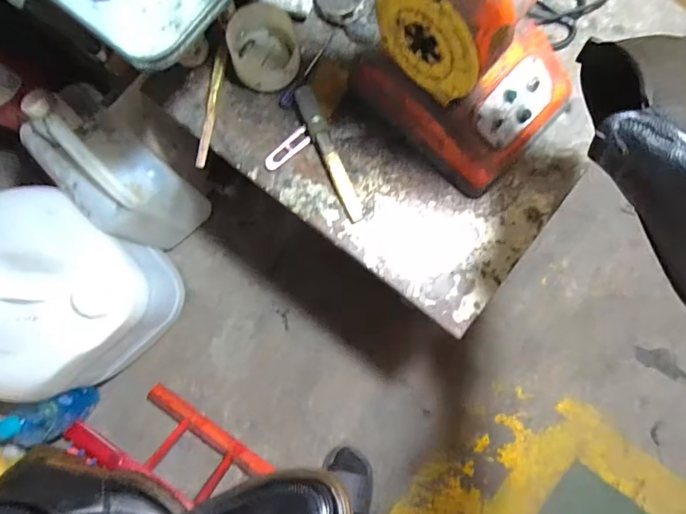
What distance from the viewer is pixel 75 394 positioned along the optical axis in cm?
84.3

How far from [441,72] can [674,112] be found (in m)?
0.221

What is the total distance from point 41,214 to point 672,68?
30.75 inches

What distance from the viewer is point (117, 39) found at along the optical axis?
41.3cm

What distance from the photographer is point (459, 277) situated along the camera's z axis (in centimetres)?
58.4

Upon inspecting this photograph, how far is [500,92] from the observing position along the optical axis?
0.527 metres

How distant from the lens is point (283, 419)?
92.5 centimetres

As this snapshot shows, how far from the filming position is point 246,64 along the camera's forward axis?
59.1 cm

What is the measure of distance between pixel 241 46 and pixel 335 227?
275 mm

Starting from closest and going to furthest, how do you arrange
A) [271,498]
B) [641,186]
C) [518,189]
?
1. [641,186]
2. [271,498]
3. [518,189]

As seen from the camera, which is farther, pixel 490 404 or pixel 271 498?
pixel 490 404

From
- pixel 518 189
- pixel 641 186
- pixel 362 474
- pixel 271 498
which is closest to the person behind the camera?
pixel 641 186

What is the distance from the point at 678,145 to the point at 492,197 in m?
0.305

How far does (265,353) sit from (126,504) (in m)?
0.402

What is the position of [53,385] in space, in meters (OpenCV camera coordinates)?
(-0.440, 0.196, 0.676)

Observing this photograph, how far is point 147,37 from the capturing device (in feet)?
1.367

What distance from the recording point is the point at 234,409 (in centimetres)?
92.7

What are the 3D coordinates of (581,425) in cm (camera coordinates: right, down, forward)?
(49.9, 35.3, 93.3)

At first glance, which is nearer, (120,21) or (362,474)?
(120,21)

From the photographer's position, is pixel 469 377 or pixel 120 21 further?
pixel 469 377

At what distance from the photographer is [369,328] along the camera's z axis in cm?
94.6

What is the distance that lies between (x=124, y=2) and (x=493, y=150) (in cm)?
42.0

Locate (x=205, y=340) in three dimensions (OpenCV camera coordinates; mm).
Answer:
(-294, 178, 951)
